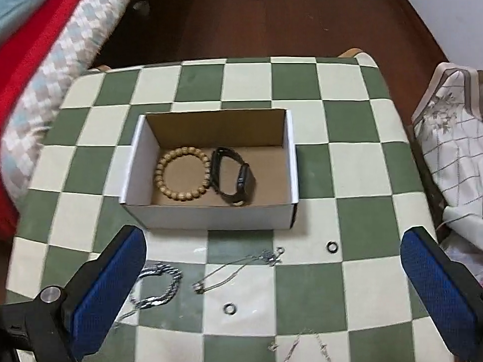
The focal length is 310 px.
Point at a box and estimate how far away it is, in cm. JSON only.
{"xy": [262, 135], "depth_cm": 39.1}
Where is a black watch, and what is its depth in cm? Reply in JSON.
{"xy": [245, 183], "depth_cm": 34.9}
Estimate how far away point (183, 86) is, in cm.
47.6
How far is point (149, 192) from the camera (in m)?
0.35
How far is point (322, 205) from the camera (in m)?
0.36
